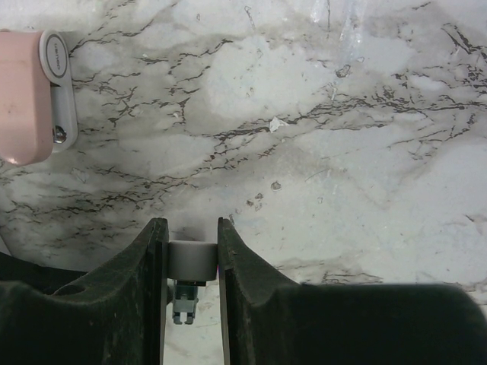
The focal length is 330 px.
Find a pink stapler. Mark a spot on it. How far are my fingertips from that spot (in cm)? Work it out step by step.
Where the fingertips would meet: pixel (193, 226), depth ≈ 14.9 cm
Pink stapler: pixel (29, 70), depth ≈ 15.0 cm
Ahead = object depth - fingertip depth = 15.0 - 14.9 = 0.1 cm
Right of the fingertips ≈ -7.6 cm
Down from the fingertips ≈ -7.1 cm
Distance = √(ahead² + right² + down²) = √(0.1² + (-7.6)² + (-7.1)²) = 10.4 cm
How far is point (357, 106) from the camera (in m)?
0.178
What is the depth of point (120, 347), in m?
0.063
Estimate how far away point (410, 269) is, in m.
0.215
